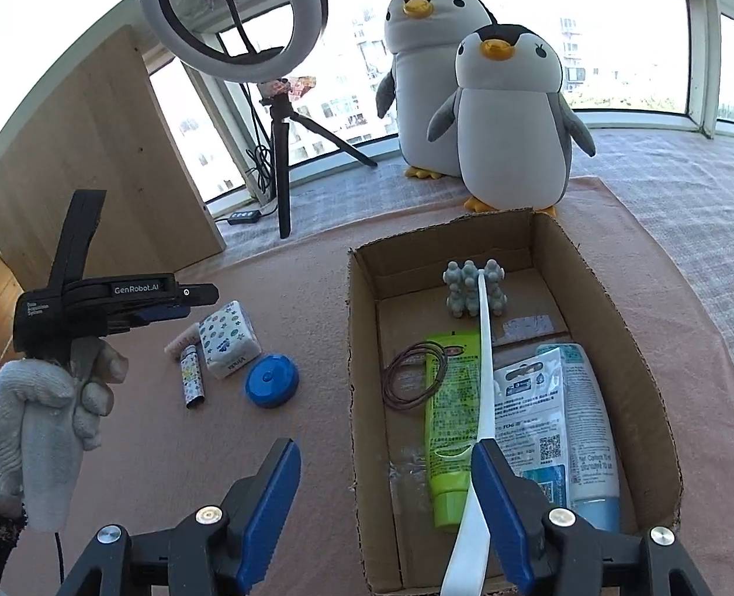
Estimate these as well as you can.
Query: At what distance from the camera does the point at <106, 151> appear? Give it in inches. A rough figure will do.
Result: 16
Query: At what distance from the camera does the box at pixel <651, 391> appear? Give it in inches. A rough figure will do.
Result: 6
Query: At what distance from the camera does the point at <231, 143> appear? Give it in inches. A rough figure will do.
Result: 20
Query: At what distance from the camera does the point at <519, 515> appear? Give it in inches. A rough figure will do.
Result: 3
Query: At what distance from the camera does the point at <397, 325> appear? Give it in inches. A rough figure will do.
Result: 12
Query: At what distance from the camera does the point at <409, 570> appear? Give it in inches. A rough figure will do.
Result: 7
